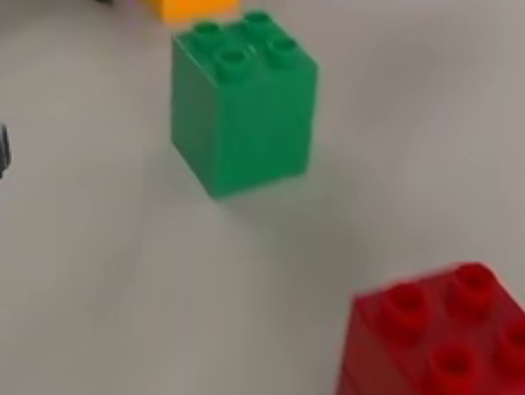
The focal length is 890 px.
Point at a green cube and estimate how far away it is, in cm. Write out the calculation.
Position in the image: (244, 80)
Edge pixels: (244, 16), (244, 188)
Apparent size = 188 - 16 = 172 px
Physical size: about 5.0 cm
Distance = focal length * physical size / apparent size = 890 * 5.0 / 172 = 25.9 cm
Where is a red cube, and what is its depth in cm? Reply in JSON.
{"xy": [449, 387], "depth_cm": 15.3}
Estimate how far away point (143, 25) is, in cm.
33.4
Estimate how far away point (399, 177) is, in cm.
27.8
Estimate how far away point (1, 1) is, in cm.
34.0
